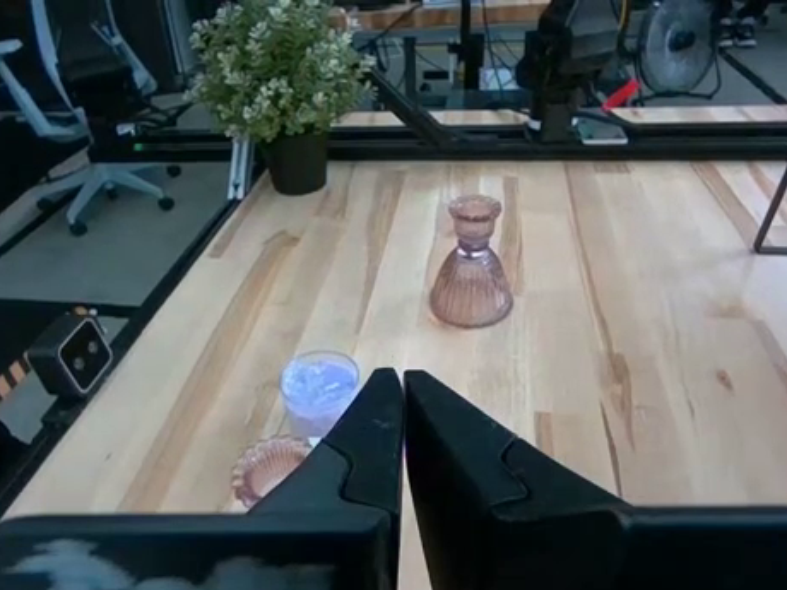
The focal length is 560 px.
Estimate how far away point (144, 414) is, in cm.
39.8
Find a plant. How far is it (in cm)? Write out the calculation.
Position in the image: (279, 84)
Edges: (204, 70), (366, 70)
Size in pixels = 366 - 204 = 162 px
Real size: about 16.5 cm
Depth = focal length * real size / size in pixels = 560 * 16.5 / 162 = 57.0 cm
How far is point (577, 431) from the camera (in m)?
0.356
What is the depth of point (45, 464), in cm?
36.7
